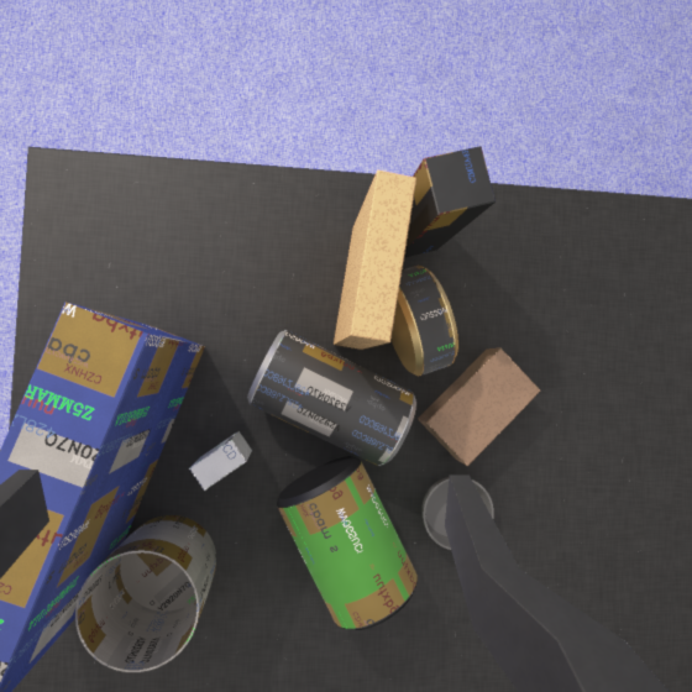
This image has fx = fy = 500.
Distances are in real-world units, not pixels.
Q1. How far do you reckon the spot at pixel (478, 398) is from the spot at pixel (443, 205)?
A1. 0.175 m

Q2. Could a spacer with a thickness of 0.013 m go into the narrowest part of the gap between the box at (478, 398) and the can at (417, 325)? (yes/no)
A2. Yes

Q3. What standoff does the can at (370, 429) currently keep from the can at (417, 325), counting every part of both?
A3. 0.013 m

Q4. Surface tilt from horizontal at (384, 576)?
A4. 23°

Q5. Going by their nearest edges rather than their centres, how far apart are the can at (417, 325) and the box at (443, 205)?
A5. 0.016 m

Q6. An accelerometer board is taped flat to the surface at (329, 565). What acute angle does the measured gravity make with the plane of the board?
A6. 60°

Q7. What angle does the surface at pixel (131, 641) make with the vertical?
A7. 0°

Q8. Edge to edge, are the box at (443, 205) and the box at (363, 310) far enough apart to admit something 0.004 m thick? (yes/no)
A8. Yes

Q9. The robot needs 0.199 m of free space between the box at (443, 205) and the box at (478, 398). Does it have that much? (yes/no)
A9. No

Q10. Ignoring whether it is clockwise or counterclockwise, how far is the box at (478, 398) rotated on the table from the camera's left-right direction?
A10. 44°

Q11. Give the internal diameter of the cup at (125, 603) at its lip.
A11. 0.077 m

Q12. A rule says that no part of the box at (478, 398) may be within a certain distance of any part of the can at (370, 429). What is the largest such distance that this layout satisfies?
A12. 0.019 m

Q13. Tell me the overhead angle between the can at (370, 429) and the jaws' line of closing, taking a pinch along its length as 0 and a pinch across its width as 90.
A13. 25°

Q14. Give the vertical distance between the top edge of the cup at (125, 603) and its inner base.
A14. 0.078 m

